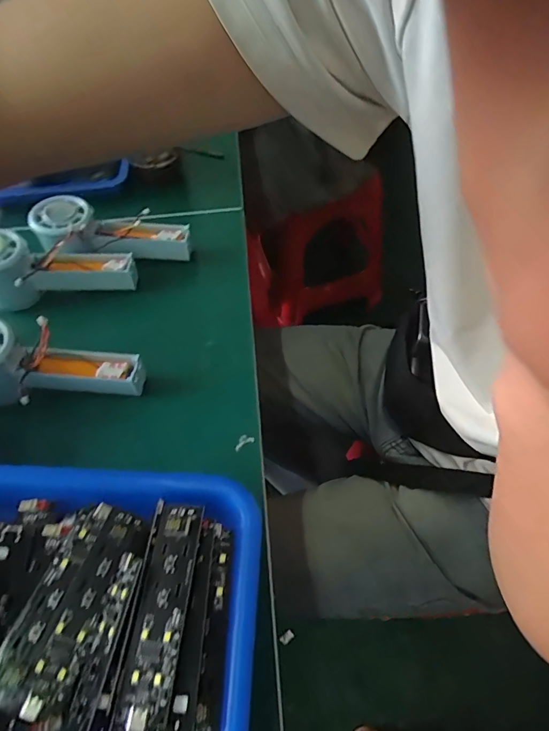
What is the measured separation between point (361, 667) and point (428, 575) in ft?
2.05

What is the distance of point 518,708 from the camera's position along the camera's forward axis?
770 millimetres

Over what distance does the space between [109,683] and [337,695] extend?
846 millimetres

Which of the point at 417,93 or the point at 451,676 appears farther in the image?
the point at 451,676

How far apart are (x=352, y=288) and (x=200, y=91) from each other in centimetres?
100.6

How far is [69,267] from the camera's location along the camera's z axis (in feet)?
1.27

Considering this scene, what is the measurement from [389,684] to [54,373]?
91.3 centimetres

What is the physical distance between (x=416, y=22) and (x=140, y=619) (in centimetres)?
28.4

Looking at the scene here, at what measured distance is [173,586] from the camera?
20.2cm

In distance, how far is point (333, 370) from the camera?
0.55 metres

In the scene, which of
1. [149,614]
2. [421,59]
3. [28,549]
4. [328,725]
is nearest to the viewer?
[421,59]

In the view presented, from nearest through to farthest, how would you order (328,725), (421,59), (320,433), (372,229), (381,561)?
(421,59)
(381,561)
(320,433)
(328,725)
(372,229)

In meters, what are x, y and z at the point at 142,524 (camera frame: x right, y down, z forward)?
(-0.075, 0.090, 0.230)

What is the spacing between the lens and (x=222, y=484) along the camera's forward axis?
0.24 meters

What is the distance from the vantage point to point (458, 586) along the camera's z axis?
39.7cm

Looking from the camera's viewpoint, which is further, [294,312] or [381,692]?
[294,312]

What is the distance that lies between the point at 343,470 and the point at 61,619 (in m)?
0.51

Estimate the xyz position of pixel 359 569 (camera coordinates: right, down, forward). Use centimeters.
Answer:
(8.6, 20.6, 40.8)

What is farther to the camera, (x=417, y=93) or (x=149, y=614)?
(x=149, y=614)

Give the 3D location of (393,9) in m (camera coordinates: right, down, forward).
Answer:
(0.046, -0.139, 0.158)

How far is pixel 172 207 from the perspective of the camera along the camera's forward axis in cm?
47.4

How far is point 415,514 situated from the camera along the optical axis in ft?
1.39

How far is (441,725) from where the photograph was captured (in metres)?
0.77
